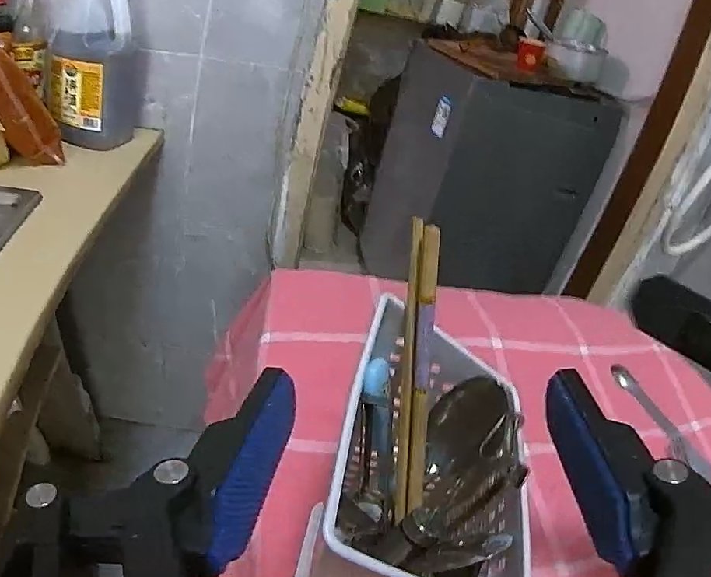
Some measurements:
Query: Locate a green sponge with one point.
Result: No green sponge in view
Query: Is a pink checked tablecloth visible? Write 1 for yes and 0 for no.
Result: 1
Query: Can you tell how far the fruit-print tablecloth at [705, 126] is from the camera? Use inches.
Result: No fruit-print tablecloth in this image
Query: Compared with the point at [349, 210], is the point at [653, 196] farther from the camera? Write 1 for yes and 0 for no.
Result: 0
